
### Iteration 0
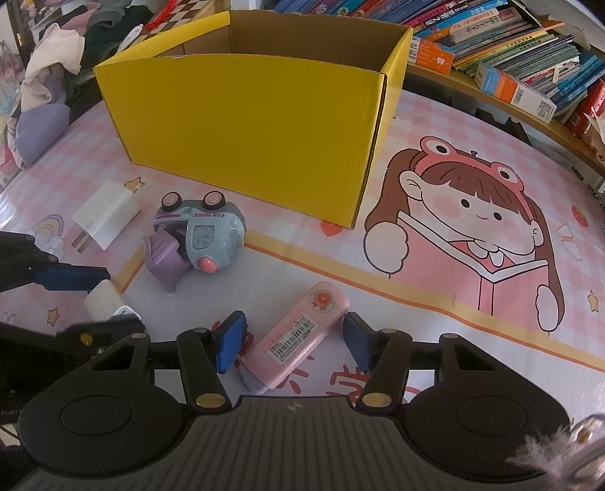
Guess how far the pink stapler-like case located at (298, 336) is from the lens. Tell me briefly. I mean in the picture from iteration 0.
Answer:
It's about 5.7 in away.
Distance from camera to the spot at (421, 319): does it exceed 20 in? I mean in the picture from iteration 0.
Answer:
no

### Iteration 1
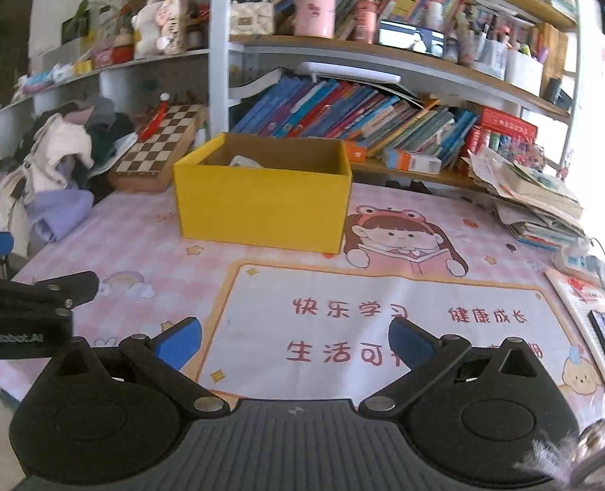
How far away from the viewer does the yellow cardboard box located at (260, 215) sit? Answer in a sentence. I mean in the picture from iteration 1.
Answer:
The yellow cardboard box located at (260, 215) sits about 15.3 in away.
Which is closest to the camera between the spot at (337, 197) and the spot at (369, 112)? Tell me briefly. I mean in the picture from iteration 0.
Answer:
Should be the spot at (369, 112).
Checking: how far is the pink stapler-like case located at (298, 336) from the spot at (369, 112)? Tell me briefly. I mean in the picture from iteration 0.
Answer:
Roughly 4.8 in.
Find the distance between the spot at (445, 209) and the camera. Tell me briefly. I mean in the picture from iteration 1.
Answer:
About 23.5 in.
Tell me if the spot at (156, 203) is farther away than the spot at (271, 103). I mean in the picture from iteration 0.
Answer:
yes
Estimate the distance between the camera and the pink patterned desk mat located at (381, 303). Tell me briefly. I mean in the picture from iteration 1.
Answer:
Roughly 13.3 in.
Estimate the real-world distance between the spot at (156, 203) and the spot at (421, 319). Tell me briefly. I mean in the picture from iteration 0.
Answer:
Straight line: 8.9 in.
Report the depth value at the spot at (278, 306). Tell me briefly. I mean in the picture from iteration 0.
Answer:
6.8 in from the camera.
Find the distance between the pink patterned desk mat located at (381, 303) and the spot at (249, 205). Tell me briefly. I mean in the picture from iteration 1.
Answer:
It comes to 8.3 in.
